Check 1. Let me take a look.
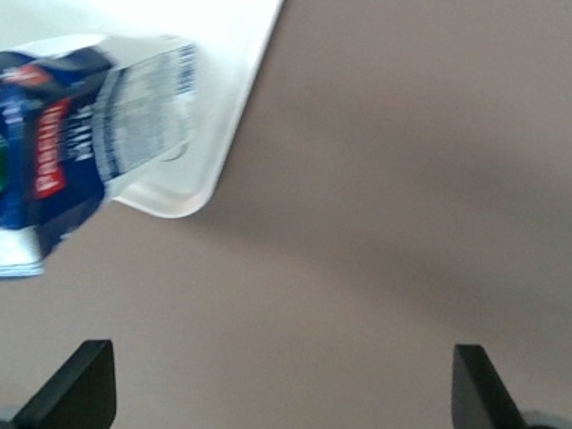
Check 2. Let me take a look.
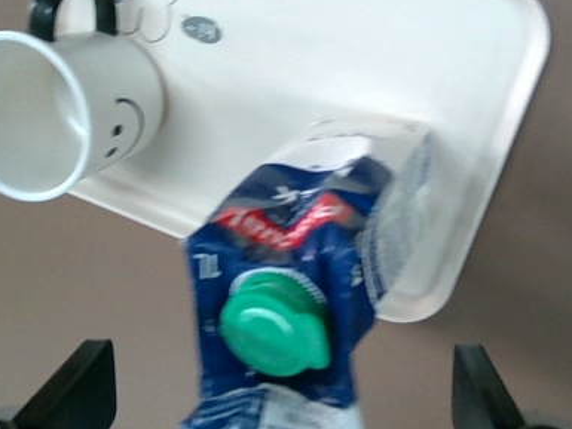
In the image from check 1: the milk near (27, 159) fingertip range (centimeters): 13.2
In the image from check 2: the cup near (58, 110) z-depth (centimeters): 37.9
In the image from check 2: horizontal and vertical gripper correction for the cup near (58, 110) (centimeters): left: 16.5, up: 6.0
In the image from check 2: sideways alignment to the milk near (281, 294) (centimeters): left: 0.3
